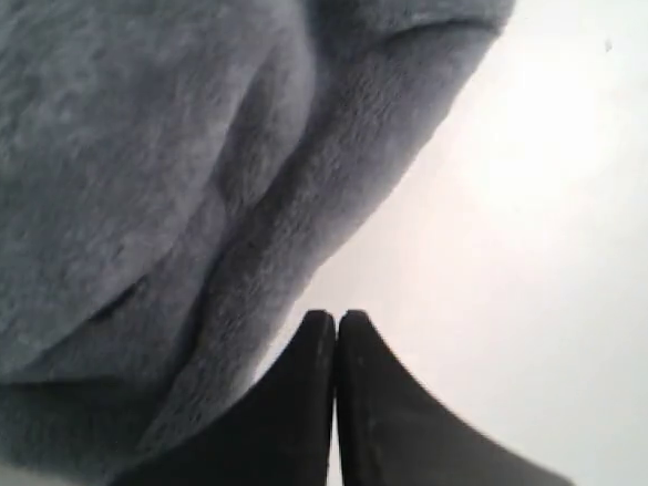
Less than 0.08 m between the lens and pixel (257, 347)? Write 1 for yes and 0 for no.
0

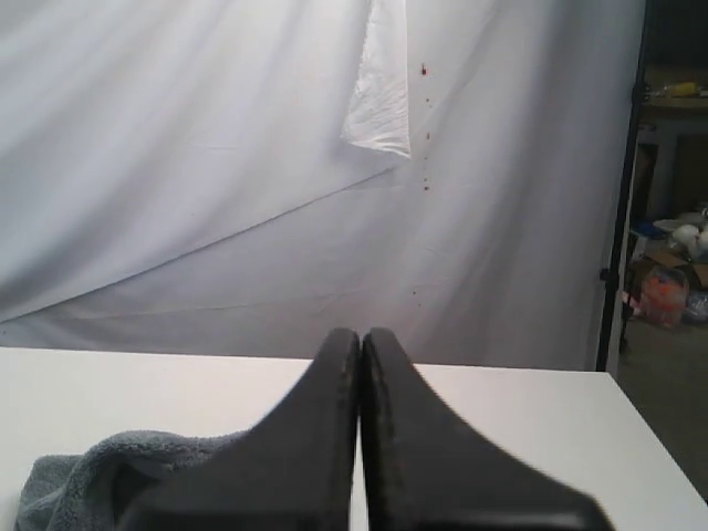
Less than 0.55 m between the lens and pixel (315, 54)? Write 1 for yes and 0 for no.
0

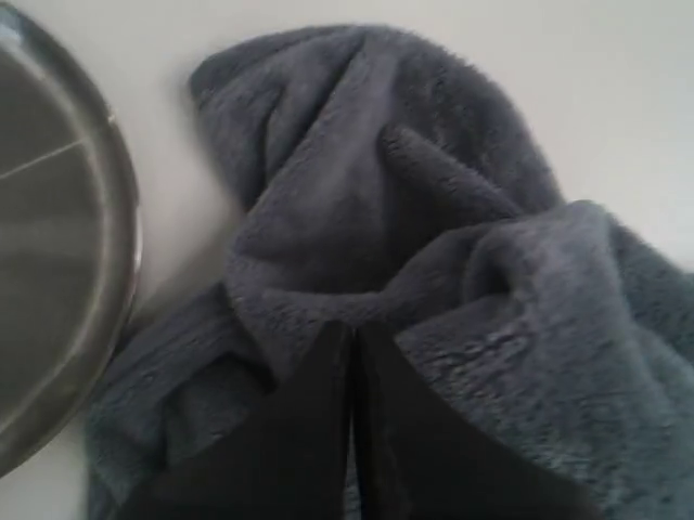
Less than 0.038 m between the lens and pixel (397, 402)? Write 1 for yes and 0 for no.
0

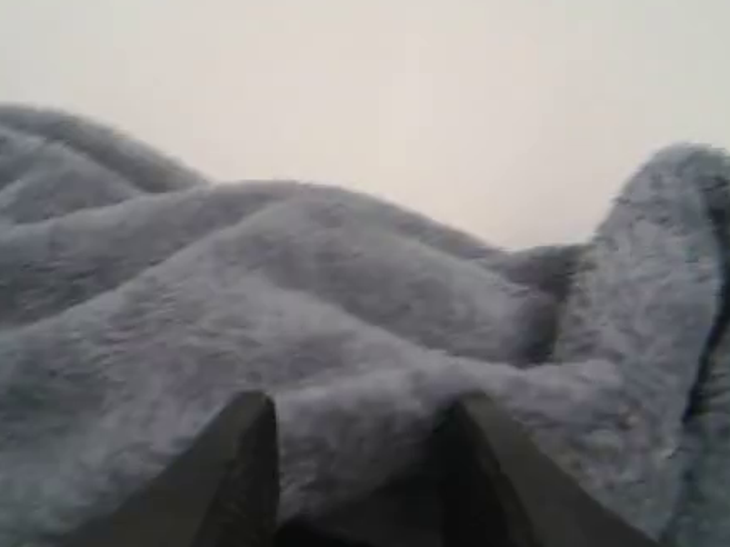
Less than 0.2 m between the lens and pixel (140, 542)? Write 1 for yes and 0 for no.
1

